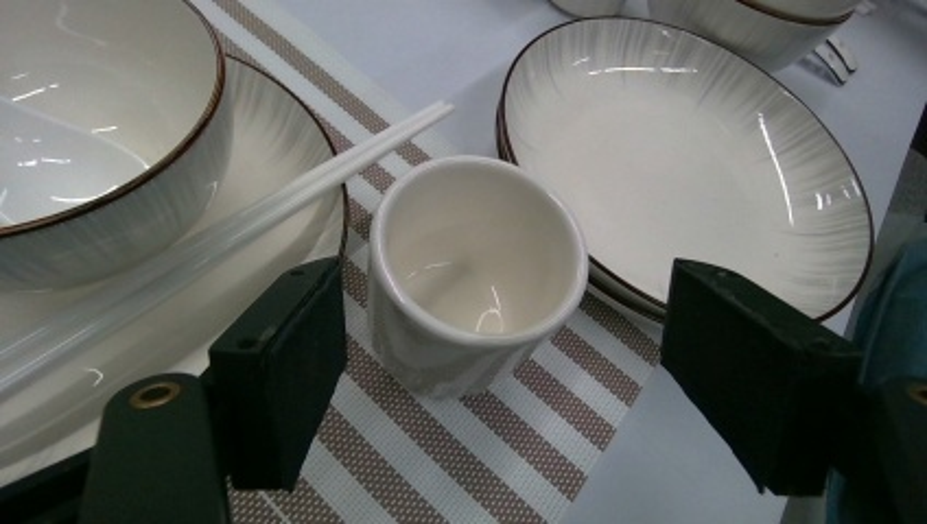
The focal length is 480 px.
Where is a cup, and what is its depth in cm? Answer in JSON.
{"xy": [442, 278], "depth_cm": 19.9}
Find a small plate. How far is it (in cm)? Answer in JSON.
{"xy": [280, 145], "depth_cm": 20.2}
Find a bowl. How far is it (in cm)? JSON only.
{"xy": [116, 114], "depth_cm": 18.6}
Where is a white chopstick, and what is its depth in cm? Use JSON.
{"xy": [81, 324], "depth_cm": 13.5}
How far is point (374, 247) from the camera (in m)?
0.127
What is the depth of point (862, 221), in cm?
21.8
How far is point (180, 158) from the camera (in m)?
0.125
